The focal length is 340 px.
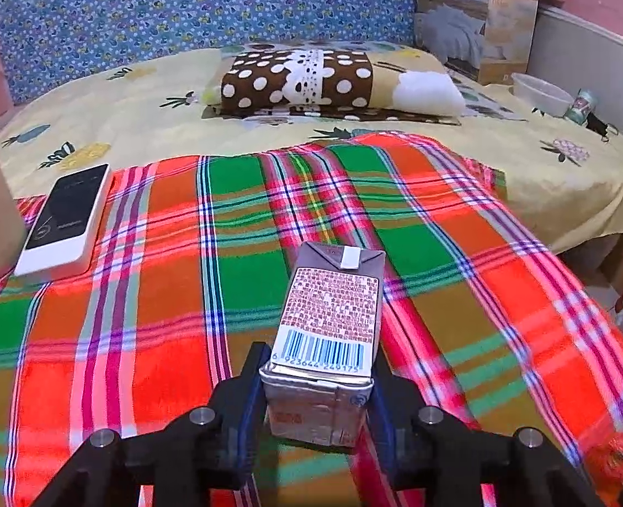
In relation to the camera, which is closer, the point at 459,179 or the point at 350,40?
the point at 459,179

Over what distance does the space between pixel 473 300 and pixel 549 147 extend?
648 millimetres

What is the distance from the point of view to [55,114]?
68.8 centimetres

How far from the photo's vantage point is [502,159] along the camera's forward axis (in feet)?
1.706

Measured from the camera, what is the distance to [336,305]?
0.390 feet

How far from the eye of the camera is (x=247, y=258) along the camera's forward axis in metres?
0.210

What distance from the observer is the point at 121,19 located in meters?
0.823

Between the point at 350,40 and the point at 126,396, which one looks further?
the point at 350,40

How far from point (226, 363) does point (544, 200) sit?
58.2 cm

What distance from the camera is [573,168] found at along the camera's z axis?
53.9cm

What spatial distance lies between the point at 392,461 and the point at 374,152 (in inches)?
10.77

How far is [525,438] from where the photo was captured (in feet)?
0.201

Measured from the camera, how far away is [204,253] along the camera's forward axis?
210 millimetres

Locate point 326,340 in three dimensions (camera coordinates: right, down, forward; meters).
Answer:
(0.005, 0.028, 0.107)

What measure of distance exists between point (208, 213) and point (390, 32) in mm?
1322

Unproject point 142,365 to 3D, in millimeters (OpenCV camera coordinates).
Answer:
(-88, 57, 155)

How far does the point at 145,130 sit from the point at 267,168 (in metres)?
0.449

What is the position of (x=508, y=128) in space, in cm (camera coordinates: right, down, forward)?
(44.8, -28.9, 64.7)

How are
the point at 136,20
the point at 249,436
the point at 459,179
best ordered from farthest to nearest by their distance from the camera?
the point at 136,20, the point at 459,179, the point at 249,436

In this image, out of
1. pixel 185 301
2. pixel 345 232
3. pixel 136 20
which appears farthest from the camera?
pixel 136 20

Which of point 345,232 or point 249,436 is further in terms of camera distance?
point 345,232

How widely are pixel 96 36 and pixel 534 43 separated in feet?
5.287

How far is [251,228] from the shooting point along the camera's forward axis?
0.749 ft
